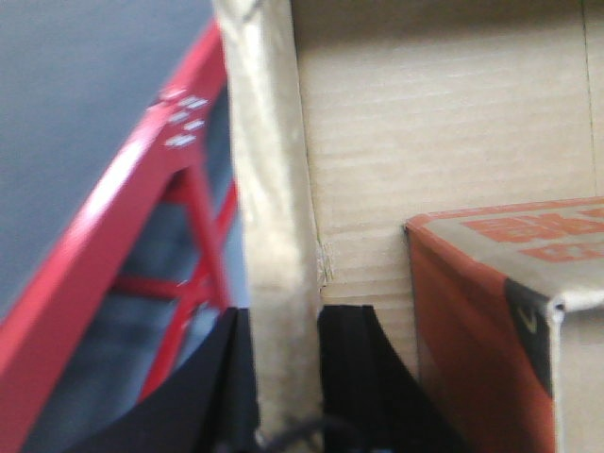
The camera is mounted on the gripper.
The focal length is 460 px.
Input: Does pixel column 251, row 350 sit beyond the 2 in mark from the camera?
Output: Yes.
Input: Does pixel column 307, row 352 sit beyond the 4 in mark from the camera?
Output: No.
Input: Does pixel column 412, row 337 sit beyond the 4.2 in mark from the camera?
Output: Yes.
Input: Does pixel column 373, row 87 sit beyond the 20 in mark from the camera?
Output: No.
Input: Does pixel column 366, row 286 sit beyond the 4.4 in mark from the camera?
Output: Yes.
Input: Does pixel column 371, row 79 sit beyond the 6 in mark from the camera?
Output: Yes.
